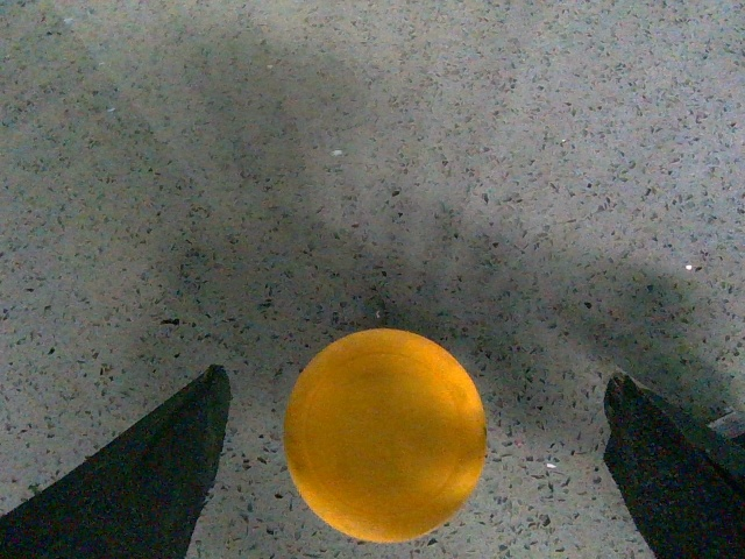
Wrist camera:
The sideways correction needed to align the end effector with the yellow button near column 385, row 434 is 0.006 m to the left.
